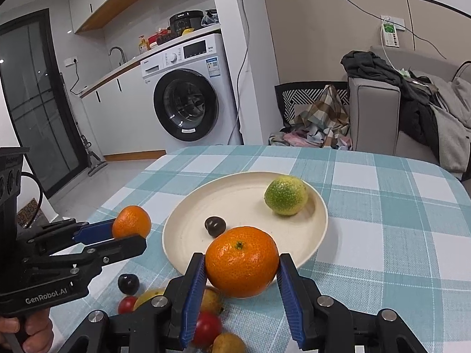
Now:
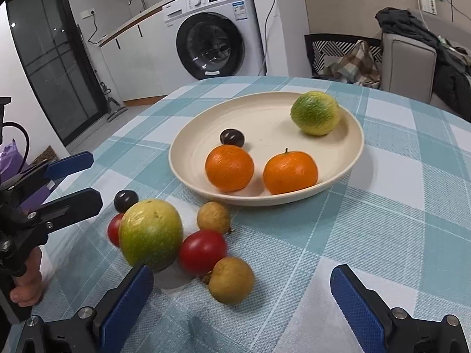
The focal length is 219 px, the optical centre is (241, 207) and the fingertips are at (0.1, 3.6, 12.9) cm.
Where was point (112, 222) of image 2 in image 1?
[122, 302]
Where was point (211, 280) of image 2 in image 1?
[213, 351]
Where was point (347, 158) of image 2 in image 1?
[314, 237]
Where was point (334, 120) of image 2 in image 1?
[302, 202]
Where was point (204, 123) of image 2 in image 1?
[190, 205]
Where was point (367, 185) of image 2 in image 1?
[332, 258]
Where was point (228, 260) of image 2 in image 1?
[224, 336]
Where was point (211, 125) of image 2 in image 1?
[196, 207]
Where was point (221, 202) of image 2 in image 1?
[213, 290]
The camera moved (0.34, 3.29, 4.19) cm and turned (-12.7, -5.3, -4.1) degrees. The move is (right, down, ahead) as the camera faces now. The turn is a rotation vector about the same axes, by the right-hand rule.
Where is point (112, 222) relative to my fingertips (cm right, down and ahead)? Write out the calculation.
Same point in image 1: (122, 302)
Lens distortion: too large to triangulate
Depth by eye ≈ 16.2 cm
Right of the camera ≈ -10.9 cm
Down from the camera ≈ 1.3 cm
Offset = (right, down, depth) - fingertips = (-10.9, 1.3, 16.2) - (0.1, 3.6, 12.9) = (-11.0, -2.3, 3.3) cm
Would the fingertips close on that exact spot? no
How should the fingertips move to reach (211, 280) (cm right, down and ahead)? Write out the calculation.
Same point in image 1: (213, 351)
Lens distortion: too large to triangulate
Depth by eye ≈ 11.6 cm
Right of the camera = (x - centre x) · depth / focal length = (211 - 241) · 11.6 / 219 = -1.6 cm
Down from the camera = (y - centre y) · depth / focal length = (280 - 207) · 11.6 / 219 = 3.9 cm
Offset = (right, down, depth) - fingertips = (-1.6, 3.9, 11.6) - (0.1, 3.6, 12.9) = (-1.7, 0.3, -1.3) cm
Would the fingertips close on that exact spot? yes
